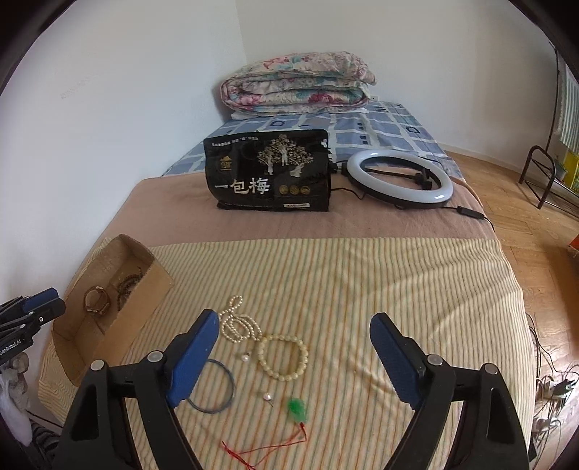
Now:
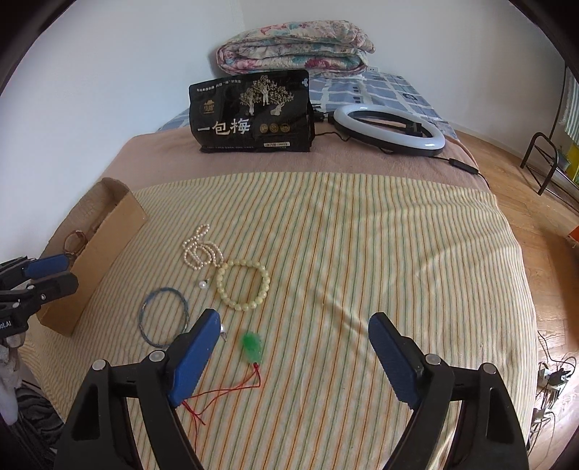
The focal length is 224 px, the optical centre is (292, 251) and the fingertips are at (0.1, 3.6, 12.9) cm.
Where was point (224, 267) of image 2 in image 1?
[263, 341]
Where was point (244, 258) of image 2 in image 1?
[282, 332]
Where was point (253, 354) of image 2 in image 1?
[298, 416]
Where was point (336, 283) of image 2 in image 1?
[364, 352]
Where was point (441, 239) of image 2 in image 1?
[451, 299]
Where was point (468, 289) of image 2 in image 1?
[474, 341]
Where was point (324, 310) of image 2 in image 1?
[356, 376]
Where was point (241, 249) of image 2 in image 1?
[277, 323]
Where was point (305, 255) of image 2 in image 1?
[336, 328]
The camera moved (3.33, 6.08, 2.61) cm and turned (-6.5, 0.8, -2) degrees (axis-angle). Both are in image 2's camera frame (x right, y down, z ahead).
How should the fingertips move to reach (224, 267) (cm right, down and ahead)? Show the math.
In image 1: (263, 341)
Lens distortion: too large to triangulate
Depth by eye ≈ 23.6 cm
Right of the camera ≈ -7.4 cm
Down from the camera ≈ 1.8 cm
From the fingertips = (right, down, depth) − fingertips = (-7.4, 1.8, 23.6) − (0.1, 3.6, 12.9) = (-7.5, -1.8, 10.7) cm
If I closed now, would that point be between the fingertips? no
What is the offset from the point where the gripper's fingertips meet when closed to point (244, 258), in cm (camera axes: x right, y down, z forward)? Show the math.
In image 1: (282, 332)
Lens distortion: too large to triangulate
Depth by eye ≈ 24.3 cm
Right of the camera = (x − centre x) × depth ÷ focal length = (244 − 292) × 24.3 ÷ 224 = -5.2 cm
Down from the camera = (y − centre y) × depth ÷ focal length = (258 − 251) × 24.3 ÷ 224 = 0.8 cm
From the fingertips = (right, down, depth) − fingertips = (-5.2, 0.8, 24.3) − (0.1, 3.6, 12.9) = (-5.3, -2.8, 11.4) cm
If I closed now, would that point be between the fingertips? no
